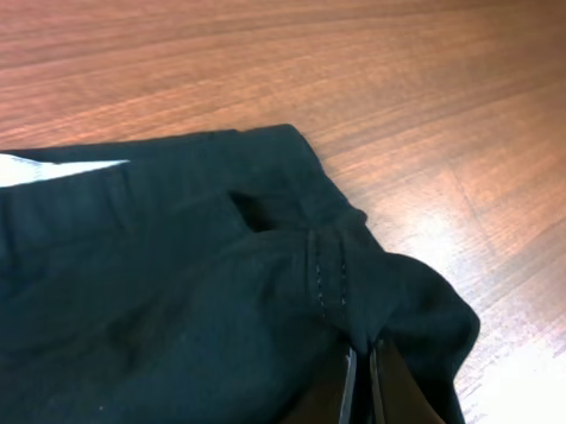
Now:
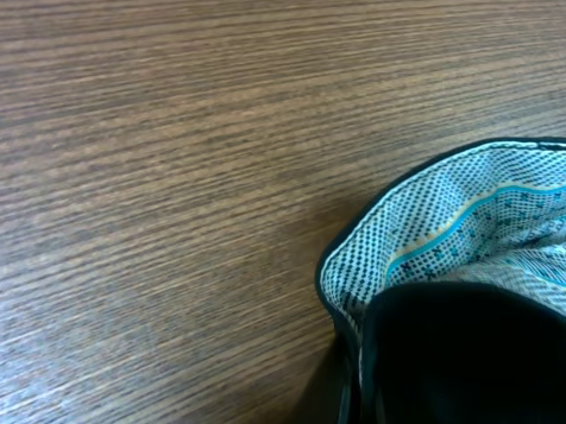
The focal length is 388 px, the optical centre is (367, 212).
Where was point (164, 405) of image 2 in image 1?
out of view
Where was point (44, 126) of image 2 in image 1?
out of view
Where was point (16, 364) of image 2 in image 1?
out of view
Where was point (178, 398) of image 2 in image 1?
out of view
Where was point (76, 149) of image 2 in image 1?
out of view
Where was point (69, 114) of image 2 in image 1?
out of view
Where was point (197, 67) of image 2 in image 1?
out of view
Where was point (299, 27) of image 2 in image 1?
out of view
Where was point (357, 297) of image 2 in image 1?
out of view
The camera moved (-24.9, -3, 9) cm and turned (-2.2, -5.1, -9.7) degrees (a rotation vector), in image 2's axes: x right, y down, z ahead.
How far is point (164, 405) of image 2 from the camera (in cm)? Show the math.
Same point in image 1: out of view, so can't triangulate
Depth ≈ 9.9 cm
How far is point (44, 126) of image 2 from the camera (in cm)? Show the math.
Same point in image 1: out of view, so can't triangulate
Depth ≈ 10.3 cm
